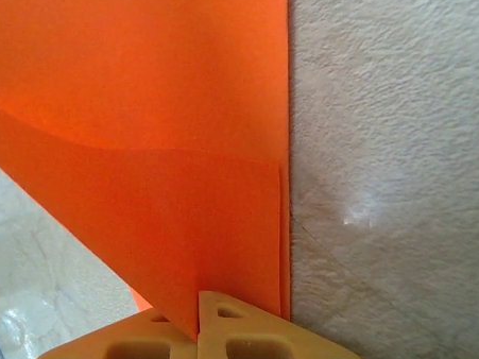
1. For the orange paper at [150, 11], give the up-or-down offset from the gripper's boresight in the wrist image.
In the eye-in-hand camera, the up/down gap between the gripper's aim and the orange paper at [150, 11] is 6.1 centimeters up.
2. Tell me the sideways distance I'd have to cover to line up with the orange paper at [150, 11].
The left-right offset of the orange paper at [150, 11] with respect to the end effector is 1.1 centimeters to the left.
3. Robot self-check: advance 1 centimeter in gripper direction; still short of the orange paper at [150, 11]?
yes
